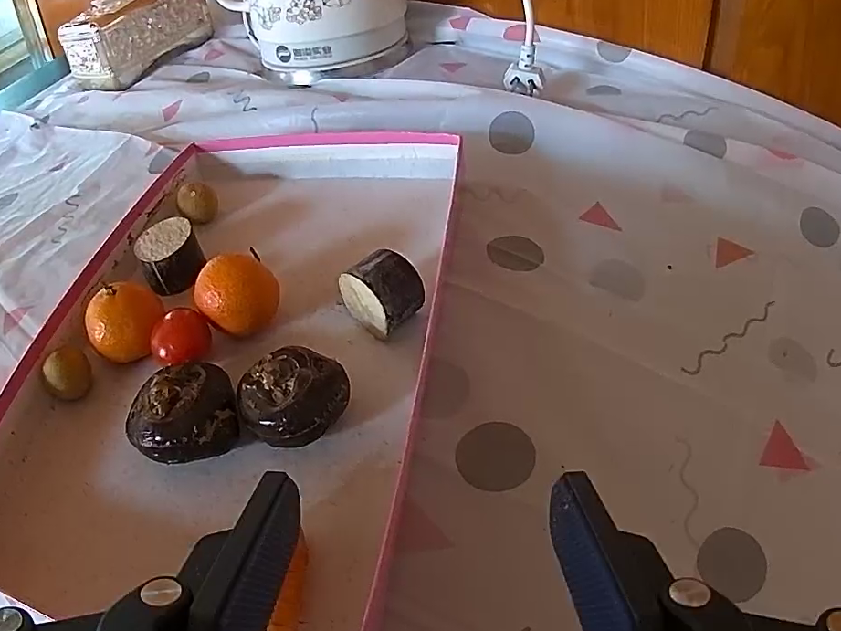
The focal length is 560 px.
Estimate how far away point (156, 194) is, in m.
0.32
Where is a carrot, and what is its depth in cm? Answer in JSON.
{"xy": [286, 624], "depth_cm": 15.6}
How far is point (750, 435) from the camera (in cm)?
21.4
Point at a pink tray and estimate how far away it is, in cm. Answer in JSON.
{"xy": [57, 513], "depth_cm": 19.5}
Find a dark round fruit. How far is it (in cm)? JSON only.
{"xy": [296, 389], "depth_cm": 20.4}
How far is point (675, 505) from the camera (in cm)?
19.5
